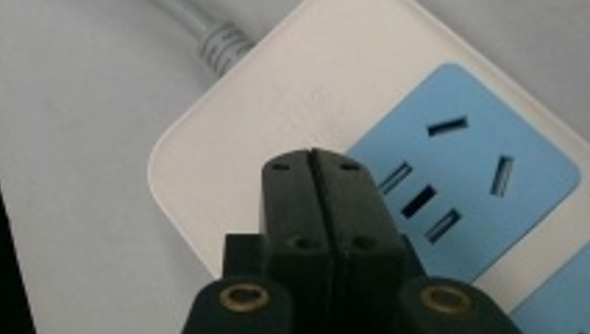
distance camera to the point at (404, 276): 7.5 cm
the point at (457, 98) depth value: 12.1 cm
range the point at (290, 307) to the point at (43, 299): 12.4 cm
the point at (441, 232) z distance from camera: 11.6 cm
nearer the camera, the point at (43, 299) or the point at (290, 307): the point at (290, 307)
camera-to-point at (574, 240) distance: 11.0 cm
viewer distance to the point at (315, 282): 7.3 cm
